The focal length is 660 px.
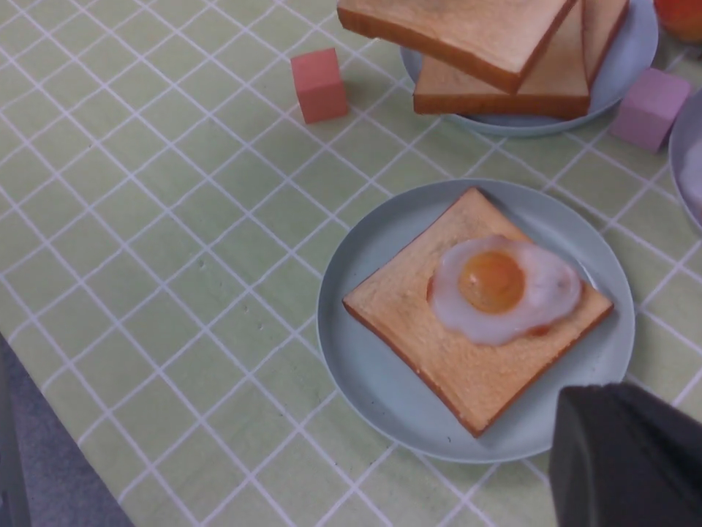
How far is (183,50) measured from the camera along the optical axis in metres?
0.57

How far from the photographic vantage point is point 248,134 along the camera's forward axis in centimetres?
51.4

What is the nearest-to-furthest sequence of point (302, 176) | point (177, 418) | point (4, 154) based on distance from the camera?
point (177, 418), point (302, 176), point (4, 154)

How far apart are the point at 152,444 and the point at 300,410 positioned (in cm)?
9.4

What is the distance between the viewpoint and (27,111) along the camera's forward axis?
55.7cm

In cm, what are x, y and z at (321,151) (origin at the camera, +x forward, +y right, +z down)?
(49.6, -2.2, -8.3)

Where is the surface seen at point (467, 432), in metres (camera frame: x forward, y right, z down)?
(0.380, 0.067, 0.097)

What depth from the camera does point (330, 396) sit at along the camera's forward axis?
1.322 feet

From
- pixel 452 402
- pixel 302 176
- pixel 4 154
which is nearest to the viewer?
pixel 452 402

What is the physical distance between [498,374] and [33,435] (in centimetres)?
112.3

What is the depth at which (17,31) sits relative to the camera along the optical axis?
611mm

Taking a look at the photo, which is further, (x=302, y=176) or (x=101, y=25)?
(x=101, y=25)

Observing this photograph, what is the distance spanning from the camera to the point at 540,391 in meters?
0.39

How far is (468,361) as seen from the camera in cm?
38.5

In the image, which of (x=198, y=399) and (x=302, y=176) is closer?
(x=198, y=399)

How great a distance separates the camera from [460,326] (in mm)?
392

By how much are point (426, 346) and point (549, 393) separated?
2.94 inches

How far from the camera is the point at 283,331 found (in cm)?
42.9

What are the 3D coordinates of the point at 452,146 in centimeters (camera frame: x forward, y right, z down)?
(48.2, 7.3, -8.5)

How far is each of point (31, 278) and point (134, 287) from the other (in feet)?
0.27

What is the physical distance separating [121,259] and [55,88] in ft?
0.64

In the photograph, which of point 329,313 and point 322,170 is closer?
point 329,313

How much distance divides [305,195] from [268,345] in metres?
0.12
